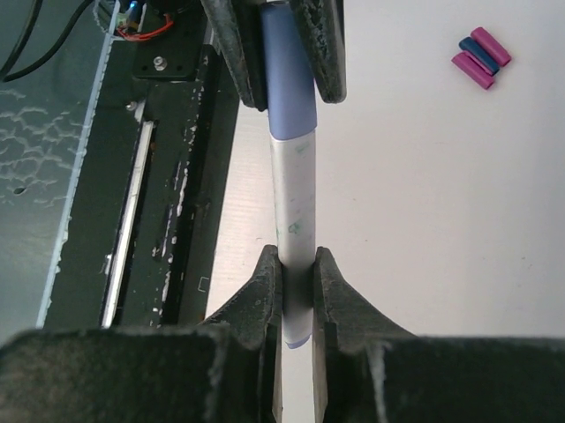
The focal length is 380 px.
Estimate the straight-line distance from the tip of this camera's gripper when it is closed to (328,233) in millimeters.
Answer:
185

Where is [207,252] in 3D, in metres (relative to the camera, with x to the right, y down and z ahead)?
(-0.069, 0.038, 0.360)

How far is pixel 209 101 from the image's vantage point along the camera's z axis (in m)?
0.394

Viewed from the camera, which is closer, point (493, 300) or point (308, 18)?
point (308, 18)

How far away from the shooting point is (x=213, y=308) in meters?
0.342

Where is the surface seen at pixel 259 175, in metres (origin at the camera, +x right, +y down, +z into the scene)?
(-0.021, -0.033, 0.358)

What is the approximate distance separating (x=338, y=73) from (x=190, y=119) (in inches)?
12.82

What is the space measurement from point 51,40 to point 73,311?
1.011 ft

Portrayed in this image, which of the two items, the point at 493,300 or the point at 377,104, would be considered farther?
the point at 377,104

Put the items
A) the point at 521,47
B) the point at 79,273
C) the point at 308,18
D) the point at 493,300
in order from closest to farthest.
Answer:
the point at 308,18 → the point at 493,300 → the point at 521,47 → the point at 79,273

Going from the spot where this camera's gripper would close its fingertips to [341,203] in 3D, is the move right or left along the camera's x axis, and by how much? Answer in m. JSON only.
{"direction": "right", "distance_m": 0.045}

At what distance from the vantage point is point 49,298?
37.8cm

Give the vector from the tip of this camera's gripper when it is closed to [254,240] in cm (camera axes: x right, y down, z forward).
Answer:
(-3.2, 0.9, 19.7)

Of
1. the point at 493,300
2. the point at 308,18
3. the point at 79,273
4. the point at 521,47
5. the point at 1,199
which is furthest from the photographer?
the point at 1,199

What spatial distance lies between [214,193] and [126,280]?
0.117 meters

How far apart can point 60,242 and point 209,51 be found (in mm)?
244

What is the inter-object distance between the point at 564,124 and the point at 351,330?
334 mm

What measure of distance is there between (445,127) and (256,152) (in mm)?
173

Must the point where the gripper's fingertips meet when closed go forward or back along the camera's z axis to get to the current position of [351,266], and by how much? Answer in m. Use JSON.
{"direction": "forward", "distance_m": 0.171}

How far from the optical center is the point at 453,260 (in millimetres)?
302

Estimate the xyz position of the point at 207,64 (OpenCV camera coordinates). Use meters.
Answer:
(-0.077, -0.151, 0.394)

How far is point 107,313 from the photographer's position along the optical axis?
1.185 ft

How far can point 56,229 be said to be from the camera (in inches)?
15.41

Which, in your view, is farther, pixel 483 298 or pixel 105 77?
pixel 105 77

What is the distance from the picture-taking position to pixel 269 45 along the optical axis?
0.265ft

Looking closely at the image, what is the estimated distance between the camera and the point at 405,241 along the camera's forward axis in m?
0.314

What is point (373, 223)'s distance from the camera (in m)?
0.324
